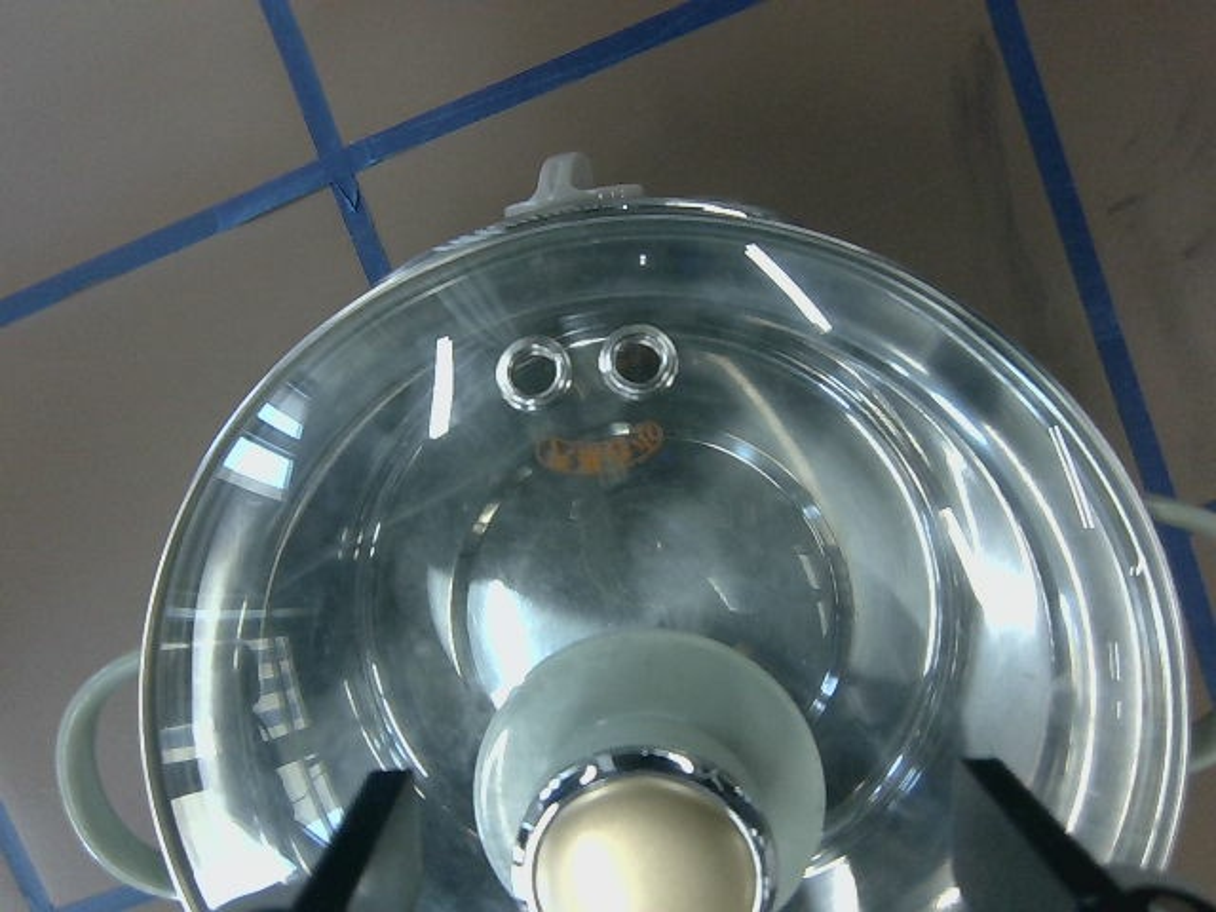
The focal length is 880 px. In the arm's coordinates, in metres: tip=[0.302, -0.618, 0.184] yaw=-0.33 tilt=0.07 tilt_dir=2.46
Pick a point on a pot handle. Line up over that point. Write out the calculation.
Pot handle: pixel (137, 863)
Going straight down, the gripper lands at: (678, 780)
Gap right in the image ≈ -0.144 m
Gap up in the image ≈ -0.052 m
Image right, in the arm's axes = (cos(yaw), sin(yaw)) = (cos(-0.33), sin(-0.33)) = (0.946, -0.324)
Image up, in the arm's axes = (-sin(yaw), cos(yaw)) = (0.324, 0.946)
Move = gap right × image right + gap up × image up = -0.144 × (0.946, -0.324) + (-0.052) × (0.324, 0.946) = (-0.153, -0.003) m
Target = tip + move = (0.302, -0.618) + (-0.153, -0.003) = (0.149, -0.621) m
Distance to move = √((-0.153)² + (-0.003)²) = 0.153 m
Lined up to begin with (within 0.02 m)? 0.153 ≥ 0.02, so no
